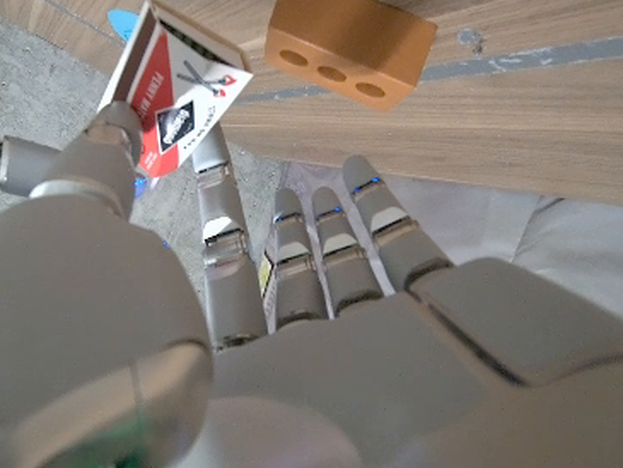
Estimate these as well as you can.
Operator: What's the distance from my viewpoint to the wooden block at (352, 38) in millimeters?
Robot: 244
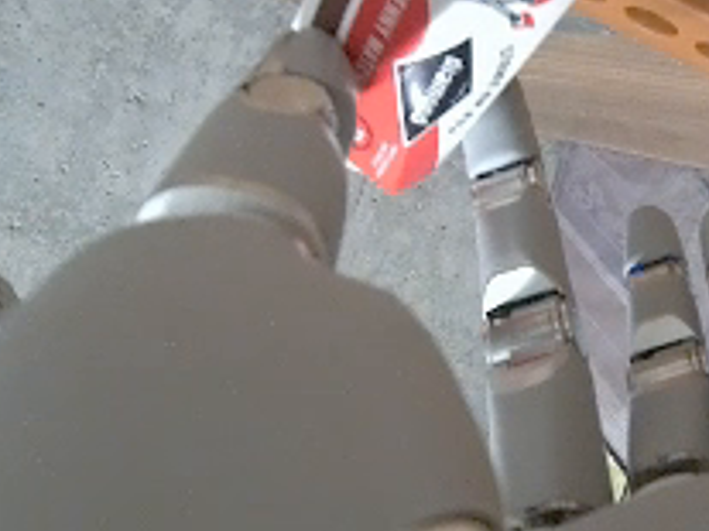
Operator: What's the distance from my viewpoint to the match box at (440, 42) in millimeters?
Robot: 120
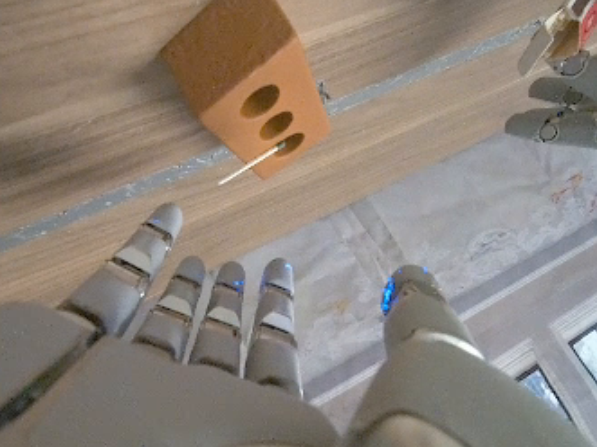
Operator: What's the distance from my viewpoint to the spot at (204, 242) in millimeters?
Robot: 417
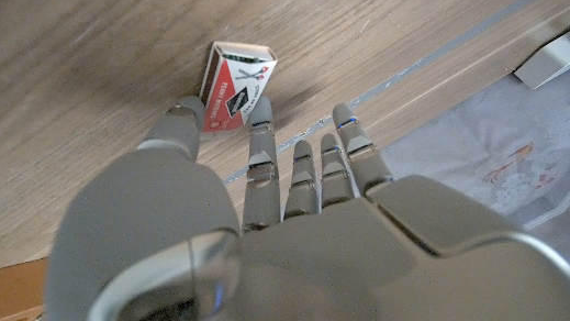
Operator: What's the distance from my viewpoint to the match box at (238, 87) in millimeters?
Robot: 137
